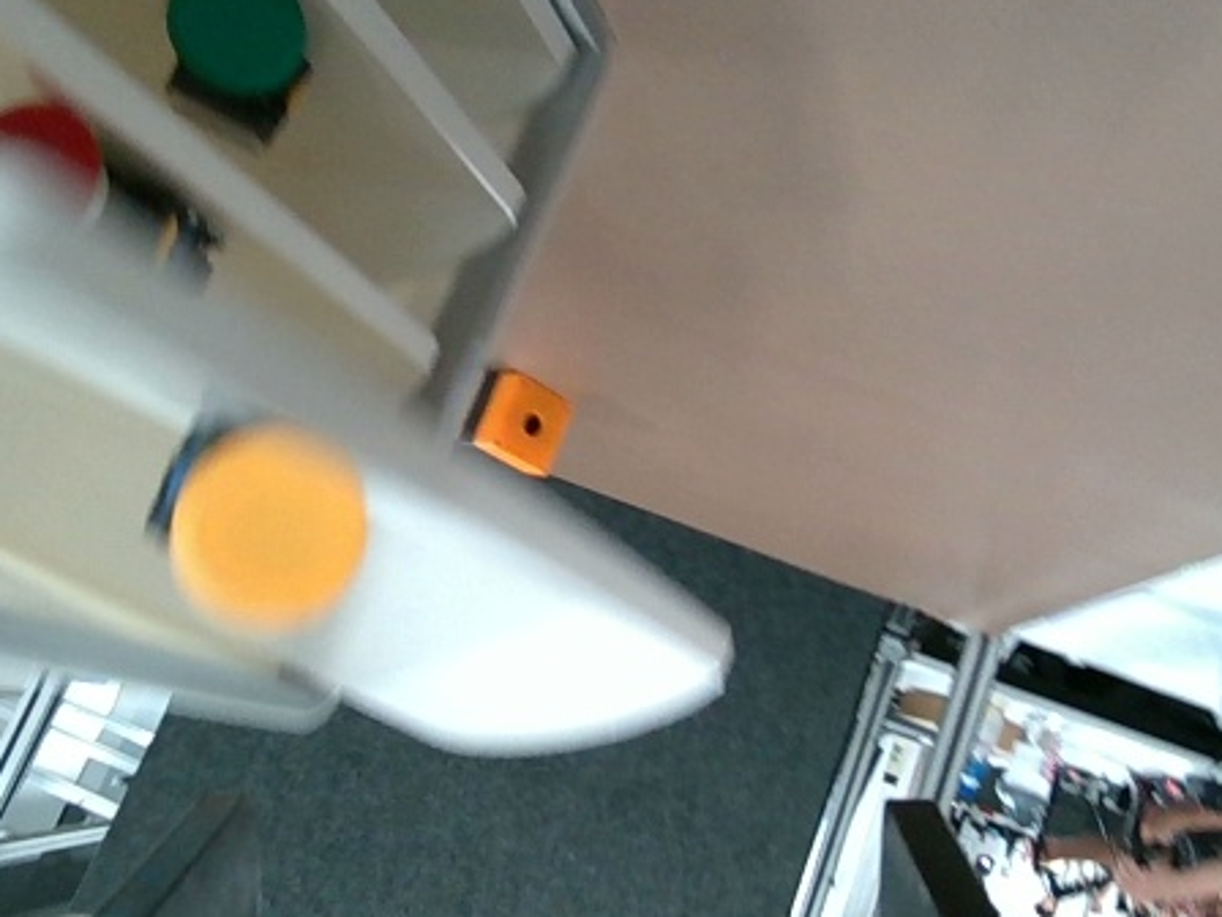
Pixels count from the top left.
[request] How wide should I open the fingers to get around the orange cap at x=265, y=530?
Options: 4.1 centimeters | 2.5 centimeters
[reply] 4.1 centimeters
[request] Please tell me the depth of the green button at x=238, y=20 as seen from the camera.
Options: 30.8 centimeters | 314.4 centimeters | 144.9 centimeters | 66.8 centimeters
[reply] 30.8 centimeters
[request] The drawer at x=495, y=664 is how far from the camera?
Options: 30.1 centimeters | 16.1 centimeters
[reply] 30.1 centimeters
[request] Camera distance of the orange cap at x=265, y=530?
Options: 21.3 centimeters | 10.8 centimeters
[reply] 21.3 centimeters
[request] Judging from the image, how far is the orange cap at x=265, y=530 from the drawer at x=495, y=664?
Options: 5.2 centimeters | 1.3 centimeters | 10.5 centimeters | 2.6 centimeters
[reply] 10.5 centimeters
